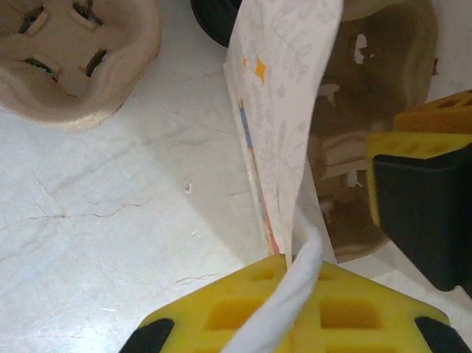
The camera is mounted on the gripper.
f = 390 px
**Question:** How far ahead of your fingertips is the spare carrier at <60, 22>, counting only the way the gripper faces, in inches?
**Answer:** Roughly 7.6 inches.

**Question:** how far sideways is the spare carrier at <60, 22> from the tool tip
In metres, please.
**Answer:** About 0.153 metres left, I think.

